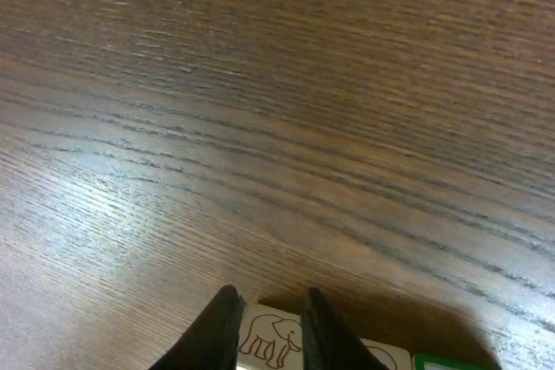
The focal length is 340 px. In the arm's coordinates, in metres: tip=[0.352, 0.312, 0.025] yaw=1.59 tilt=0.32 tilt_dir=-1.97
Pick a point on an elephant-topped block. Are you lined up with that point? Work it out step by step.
Elephant-topped block: at (270, 333)
Spot straight below the gripper: (294, 248)
Gap right in the picture: about -0.006 m
Gap up in the picture: about -0.027 m
Picture right, in the arm's axes = (cos(yaw), sin(yaw)) = (cos(1.59), sin(1.59)) = (-0.019, 1.000)
Picture up, in the arm's axes = (-sin(yaw), cos(yaw)) = (-1.000, -0.019)
Move = gap right * picture right + gap up * picture up = -0.006 * (-0.019, 1.000) + (-0.027) * (-1.000, -0.019) = (0.027, -0.005) m
Goal = tip + move = (0.352, 0.312) + (0.027, -0.005) = (0.379, 0.307) m
Distance to move = sqrt(0.027^2 + (-0.005)^2) = 0.027 m
Lined up (within 0.02 m)? 0.027 >= 0.02, so no
